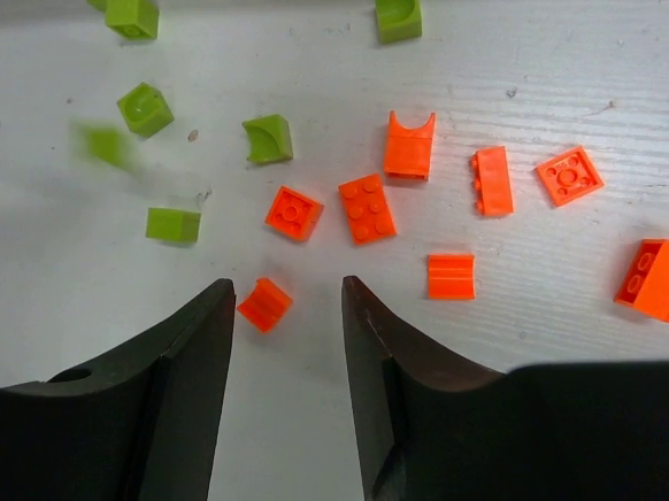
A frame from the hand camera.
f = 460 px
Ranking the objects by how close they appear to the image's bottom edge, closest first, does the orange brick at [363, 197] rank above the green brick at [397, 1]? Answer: yes
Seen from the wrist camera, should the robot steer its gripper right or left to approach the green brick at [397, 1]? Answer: right
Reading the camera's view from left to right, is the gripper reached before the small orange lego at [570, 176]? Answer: yes
